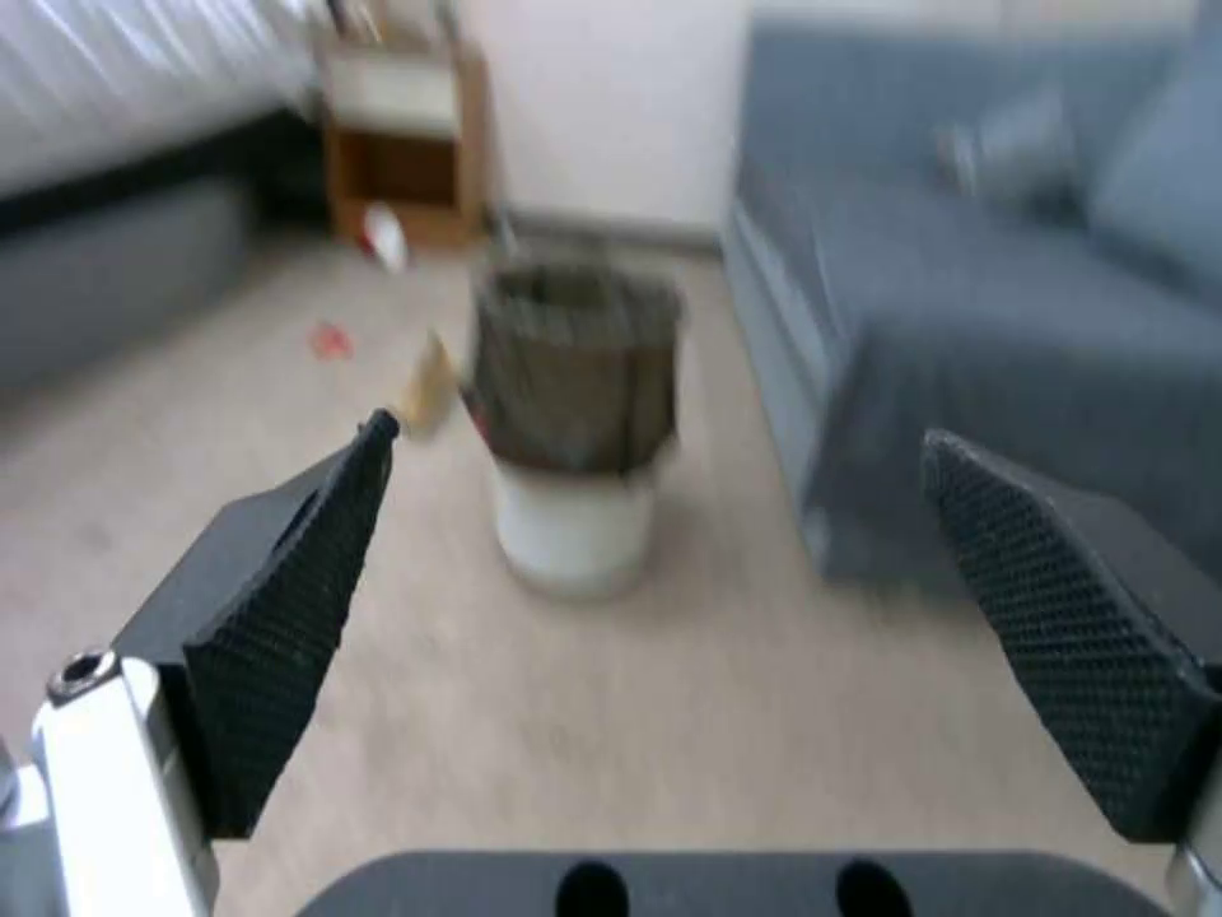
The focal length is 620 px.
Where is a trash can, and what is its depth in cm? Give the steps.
Pixel: (570, 392)
Edges: (476, 422), (674, 436)
Size in pixels = √((674 − 476)² + (436 − 422)²) = 198 px
Actual size ≈ 22.1 cm
Distance from the camera = focal length × actual size ÷ size in pixels = 620 × 22.1 ÷ 198 = 69.2 cm
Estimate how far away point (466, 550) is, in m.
0.766
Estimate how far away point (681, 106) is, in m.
1.878
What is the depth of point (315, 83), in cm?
160.1
